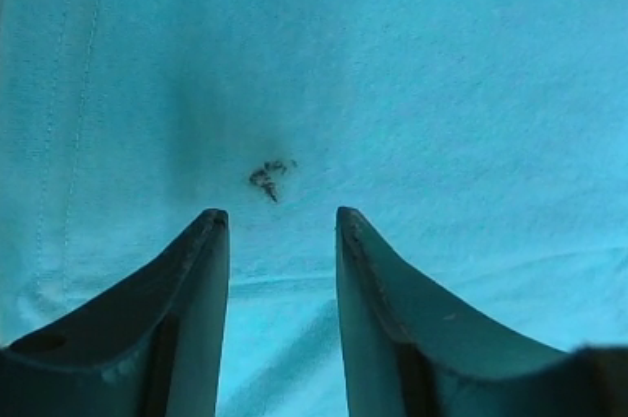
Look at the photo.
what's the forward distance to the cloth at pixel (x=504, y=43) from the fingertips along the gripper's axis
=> 5.2 cm
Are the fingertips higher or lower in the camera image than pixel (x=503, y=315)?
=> higher
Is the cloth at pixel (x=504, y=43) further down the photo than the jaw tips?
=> no
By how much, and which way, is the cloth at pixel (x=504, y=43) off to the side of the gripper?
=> right by 6.1 cm
